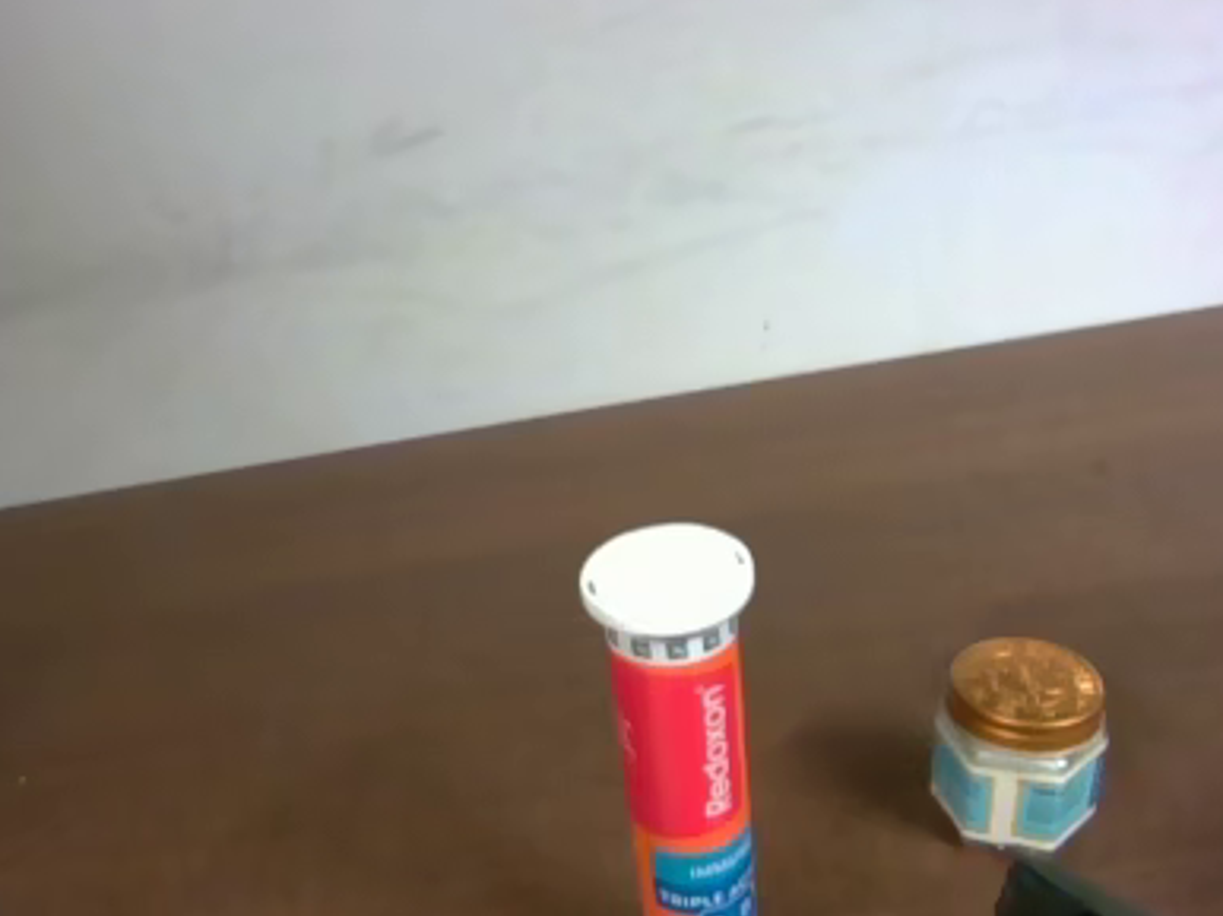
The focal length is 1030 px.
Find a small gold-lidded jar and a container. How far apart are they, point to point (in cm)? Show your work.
Small gold-lidded jar: pixel (1021, 740), depth ~ 27.2 cm
Container: pixel (670, 572), depth ~ 20.1 cm
Gap across the image ~ 11.5 cm
Depth gap = 27.2 - 20.1 = 7.1 cm
Straight-line distance = sqrt(gap across the image**2 + depth gap**2) = sqrt(11.5**2 + 7.1**2) = 13.5 cm
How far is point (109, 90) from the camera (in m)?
0.55
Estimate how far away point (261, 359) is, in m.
0.62
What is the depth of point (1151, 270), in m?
0.59
